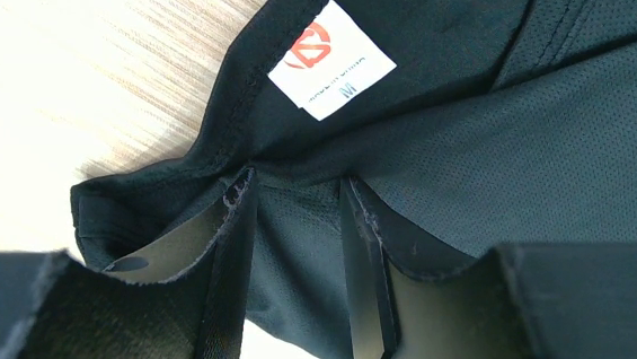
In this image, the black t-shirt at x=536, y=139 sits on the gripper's right.
